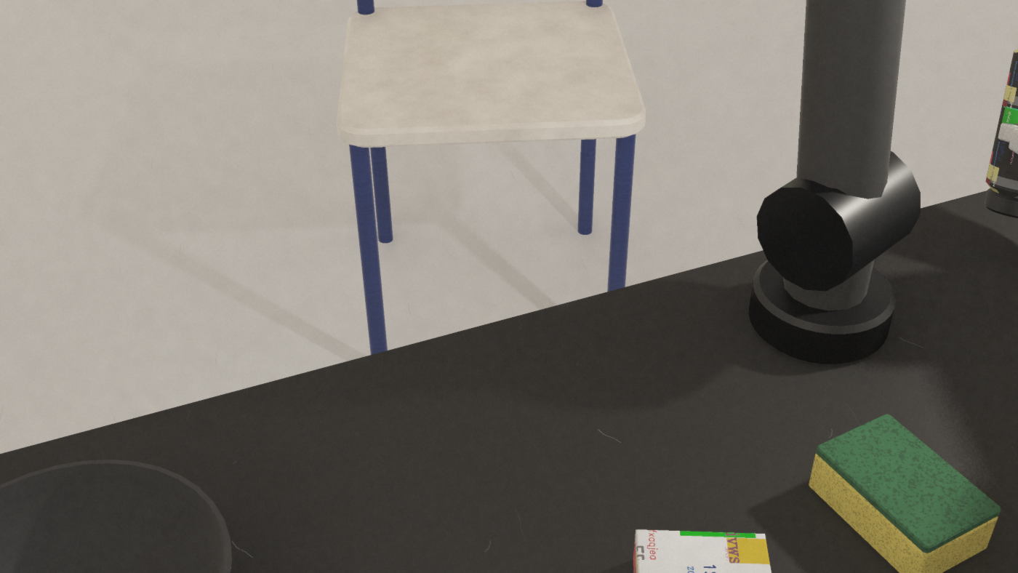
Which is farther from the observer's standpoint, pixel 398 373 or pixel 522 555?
pixel 398 373

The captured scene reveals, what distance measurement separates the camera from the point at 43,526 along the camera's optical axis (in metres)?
0.667

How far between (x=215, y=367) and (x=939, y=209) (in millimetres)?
1265

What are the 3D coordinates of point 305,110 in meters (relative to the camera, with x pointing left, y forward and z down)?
(0.457, 2.594, -0.397)

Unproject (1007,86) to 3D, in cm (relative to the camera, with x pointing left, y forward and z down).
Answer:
(-38.1, 88.2, -15.3)

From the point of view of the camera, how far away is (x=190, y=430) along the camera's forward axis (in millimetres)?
773

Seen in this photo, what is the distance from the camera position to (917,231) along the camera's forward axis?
954 millimetres

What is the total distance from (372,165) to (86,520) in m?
1.450

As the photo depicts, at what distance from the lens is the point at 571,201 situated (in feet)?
7.505

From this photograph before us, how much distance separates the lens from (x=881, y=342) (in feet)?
2.717

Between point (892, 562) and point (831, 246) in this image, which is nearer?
point (892, 562)

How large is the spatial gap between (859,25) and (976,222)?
0.337m

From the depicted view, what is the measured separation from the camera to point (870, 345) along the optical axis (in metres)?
0.817

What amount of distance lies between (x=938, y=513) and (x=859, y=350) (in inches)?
6.82

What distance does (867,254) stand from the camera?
0.767 m

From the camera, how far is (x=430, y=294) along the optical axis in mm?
2050

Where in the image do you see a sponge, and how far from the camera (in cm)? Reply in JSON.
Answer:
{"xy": [903, 497], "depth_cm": 67.4}
